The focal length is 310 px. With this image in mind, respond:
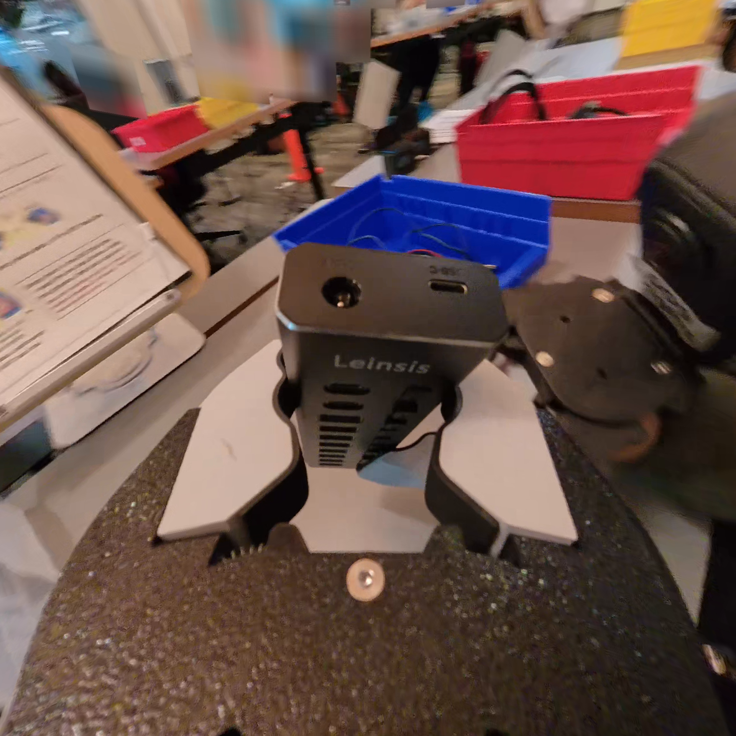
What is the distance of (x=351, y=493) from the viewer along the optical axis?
0.914 feet

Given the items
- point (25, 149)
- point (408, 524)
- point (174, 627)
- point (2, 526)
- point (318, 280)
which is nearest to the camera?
point (174, 627)

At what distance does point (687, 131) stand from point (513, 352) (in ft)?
0.316

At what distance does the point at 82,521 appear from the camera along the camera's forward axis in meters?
0.325

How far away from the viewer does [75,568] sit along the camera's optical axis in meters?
0.054

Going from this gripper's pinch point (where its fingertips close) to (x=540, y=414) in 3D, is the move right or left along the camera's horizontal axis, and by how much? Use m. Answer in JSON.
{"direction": "right", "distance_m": 0.049}

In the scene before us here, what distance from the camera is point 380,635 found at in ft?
0.142

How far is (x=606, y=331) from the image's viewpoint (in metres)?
0.139

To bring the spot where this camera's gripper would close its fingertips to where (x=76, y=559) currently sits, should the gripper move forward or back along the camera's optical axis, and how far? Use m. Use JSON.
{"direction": "back", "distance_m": 0.088}

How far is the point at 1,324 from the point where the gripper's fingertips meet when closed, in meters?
0.403

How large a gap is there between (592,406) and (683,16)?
1335 millimetres

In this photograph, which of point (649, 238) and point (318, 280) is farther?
point (649, 238)

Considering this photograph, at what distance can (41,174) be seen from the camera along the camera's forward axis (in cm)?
32.9

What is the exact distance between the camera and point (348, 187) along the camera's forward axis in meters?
0.731

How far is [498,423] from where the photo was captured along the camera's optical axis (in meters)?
0.084

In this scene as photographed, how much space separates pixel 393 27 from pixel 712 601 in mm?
3651

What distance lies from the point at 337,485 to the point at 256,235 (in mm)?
2709

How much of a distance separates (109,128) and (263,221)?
106.7 cm

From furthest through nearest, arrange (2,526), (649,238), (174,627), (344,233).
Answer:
(344,233) → (2,526) → (649,238) → (174,627)

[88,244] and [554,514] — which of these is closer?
[554,514]

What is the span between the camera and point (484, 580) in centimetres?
4.9

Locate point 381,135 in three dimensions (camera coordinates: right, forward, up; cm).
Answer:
(2.9, 66.7, 50.3)

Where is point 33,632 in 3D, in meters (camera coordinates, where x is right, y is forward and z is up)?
(-0.225, 0.207, -0.178)

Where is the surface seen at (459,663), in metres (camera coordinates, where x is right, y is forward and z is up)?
(0.012, 0.041, -0.039)

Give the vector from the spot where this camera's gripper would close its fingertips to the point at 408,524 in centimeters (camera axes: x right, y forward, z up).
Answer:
(3.3, 10.8, -13.8)

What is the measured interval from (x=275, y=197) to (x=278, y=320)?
351.7 cm

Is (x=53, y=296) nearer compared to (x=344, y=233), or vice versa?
(x=53, y=296)
